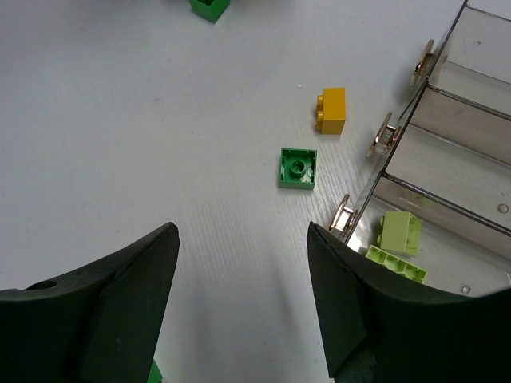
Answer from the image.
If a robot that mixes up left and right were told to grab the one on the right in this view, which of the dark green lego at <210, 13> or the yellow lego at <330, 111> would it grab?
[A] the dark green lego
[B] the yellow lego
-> A
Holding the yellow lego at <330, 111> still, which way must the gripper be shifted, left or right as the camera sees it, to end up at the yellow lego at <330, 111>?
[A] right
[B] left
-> A
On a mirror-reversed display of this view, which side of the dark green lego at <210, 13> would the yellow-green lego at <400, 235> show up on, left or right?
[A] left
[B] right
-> A
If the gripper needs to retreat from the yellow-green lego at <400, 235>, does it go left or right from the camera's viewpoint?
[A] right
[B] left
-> B
